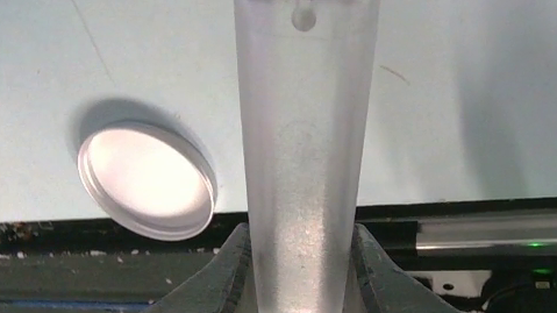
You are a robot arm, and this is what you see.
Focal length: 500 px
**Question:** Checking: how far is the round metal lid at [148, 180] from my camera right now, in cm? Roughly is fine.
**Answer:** It's about 31 centimeters away.

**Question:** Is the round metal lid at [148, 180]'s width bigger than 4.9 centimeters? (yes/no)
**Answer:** yes

